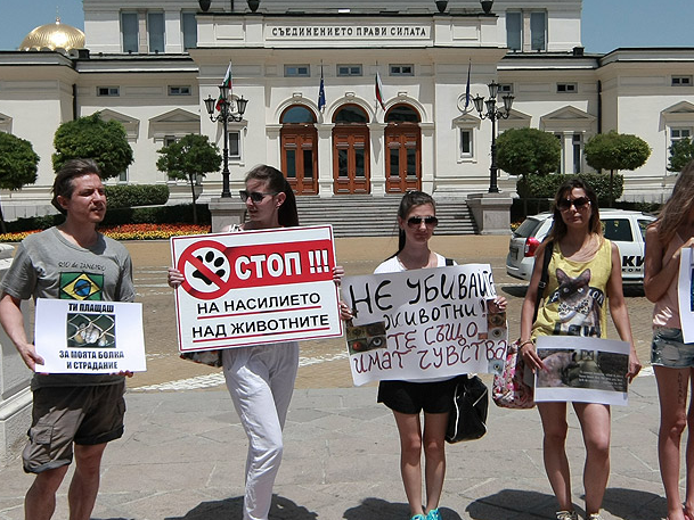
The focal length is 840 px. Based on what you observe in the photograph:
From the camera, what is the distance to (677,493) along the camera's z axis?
466cm

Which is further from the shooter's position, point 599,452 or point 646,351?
point 646,351

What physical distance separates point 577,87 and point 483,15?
921cm

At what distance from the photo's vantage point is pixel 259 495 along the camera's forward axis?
4.36 metres

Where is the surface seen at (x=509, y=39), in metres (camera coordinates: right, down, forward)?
(9.83, -13.37, 51.30)

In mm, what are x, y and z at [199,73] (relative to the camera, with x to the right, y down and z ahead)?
(-7081, -8982, 40242)

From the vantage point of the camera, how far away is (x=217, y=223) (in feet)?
111

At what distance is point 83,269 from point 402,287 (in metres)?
1.71

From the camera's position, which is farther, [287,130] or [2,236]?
[287,130]

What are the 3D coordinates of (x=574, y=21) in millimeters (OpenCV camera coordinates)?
(13720, -14424, 51287)

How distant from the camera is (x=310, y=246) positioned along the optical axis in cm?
462

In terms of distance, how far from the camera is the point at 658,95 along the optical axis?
45444 mm

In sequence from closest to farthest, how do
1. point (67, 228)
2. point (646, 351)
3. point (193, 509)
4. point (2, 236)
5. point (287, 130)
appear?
1. point (67, 228)
2. point (193, 509)
3. point (646, 351)
4. point (2, 236)
5. point (287, 130)

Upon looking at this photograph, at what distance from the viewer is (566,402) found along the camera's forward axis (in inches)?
178

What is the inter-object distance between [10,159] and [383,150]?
17.2m

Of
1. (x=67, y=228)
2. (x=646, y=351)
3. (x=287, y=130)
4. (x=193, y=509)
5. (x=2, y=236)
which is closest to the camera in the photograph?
(x=67, y=228)

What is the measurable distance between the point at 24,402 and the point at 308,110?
1403 inches

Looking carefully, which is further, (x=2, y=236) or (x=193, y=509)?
(x=2, y=236)

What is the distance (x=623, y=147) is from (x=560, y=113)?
8255 millimetres

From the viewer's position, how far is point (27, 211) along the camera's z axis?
42.9 metres

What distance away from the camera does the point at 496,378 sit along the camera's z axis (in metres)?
4.74

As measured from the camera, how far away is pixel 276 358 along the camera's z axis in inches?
177

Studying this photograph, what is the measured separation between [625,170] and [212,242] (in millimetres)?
40569
